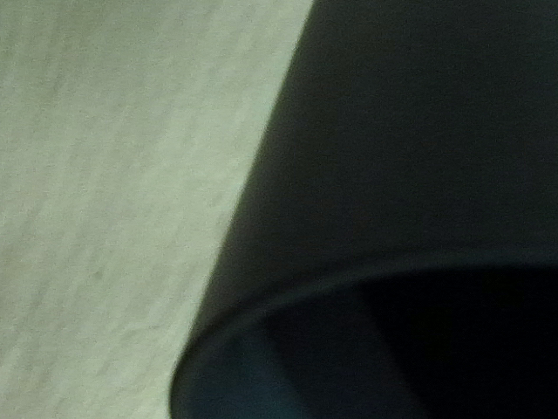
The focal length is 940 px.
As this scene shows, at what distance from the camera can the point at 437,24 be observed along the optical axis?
0.347 feet

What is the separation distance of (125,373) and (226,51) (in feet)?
0.526

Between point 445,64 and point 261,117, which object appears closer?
point 445,64

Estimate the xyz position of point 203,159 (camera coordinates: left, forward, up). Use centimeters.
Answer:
(2.8, 36.1, 1.9)

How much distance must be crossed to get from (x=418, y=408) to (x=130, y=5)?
0.710 ft

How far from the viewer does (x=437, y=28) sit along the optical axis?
10.5 centimetres

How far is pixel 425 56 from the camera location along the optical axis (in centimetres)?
10.2

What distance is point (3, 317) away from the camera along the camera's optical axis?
0.400 meters

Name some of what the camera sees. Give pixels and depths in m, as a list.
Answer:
- cup (524, 98): 0.092 m

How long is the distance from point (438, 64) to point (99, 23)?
0.247 metres

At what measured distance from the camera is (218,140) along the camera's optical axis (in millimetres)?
357

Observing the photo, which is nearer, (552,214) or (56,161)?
(552,214)

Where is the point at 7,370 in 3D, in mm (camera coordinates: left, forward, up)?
(115, 416, -69)

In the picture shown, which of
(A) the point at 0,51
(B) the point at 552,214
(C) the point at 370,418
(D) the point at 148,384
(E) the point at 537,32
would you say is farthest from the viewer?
(D) the point at 148,384

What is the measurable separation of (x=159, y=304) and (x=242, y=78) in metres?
0.110

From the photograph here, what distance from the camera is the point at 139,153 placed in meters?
0.359

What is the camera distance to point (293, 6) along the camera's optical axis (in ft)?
1.079

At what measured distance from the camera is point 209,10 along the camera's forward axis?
32.8cm
